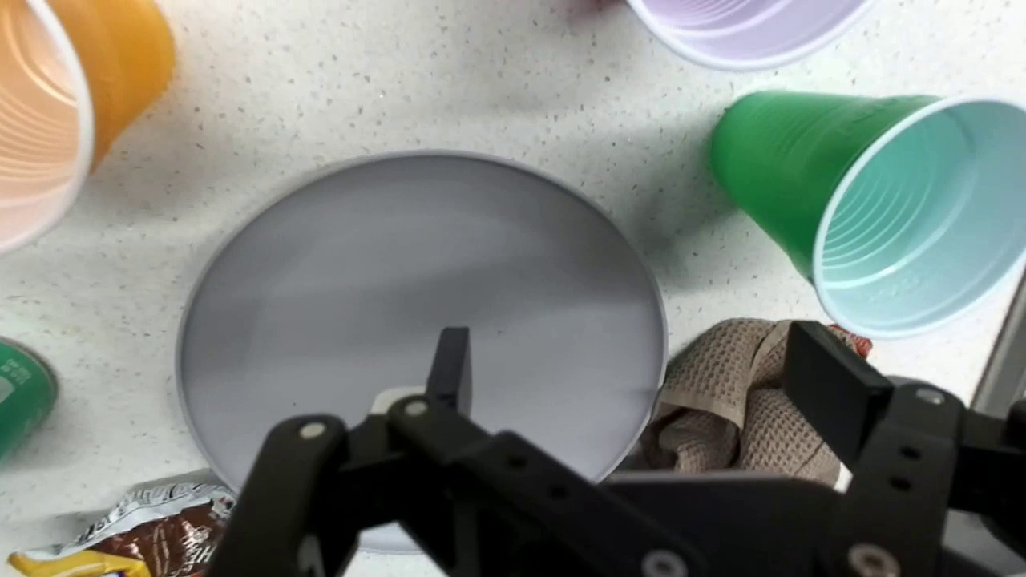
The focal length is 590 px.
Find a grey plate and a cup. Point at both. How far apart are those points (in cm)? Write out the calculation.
Grey plate: at (422, 243), depth: about 29.9 cm
Cup: at (878, 181), depth: about 25.6 cm
Gap in the image plane: about 20.8 cm
Depth gap = 29.9 - 25.6 = 4.3 cm
Total distance = sqrt(gap in the image plane^2 + depth gap^2) = sqrt(20.8^2 + 4.3^2) = 21.2 cm
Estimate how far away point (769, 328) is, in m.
0.36
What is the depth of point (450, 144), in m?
0.28
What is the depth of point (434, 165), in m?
0.28
